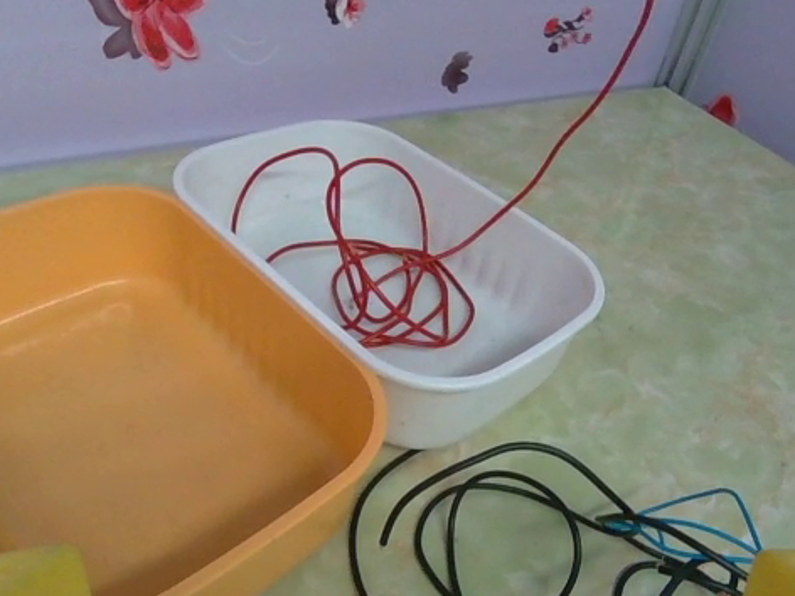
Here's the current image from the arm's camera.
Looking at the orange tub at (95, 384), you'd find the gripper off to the right in this shot.
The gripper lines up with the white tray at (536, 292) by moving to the right.
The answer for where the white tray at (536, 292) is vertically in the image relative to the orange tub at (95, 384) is up.
